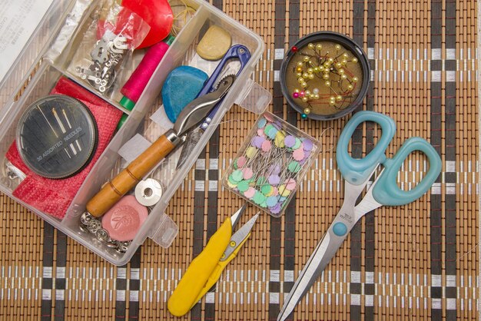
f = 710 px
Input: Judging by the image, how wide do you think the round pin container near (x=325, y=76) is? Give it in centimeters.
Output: 7.1
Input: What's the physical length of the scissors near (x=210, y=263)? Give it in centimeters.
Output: 10.6
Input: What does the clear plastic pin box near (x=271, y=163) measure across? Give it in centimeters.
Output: 5.6
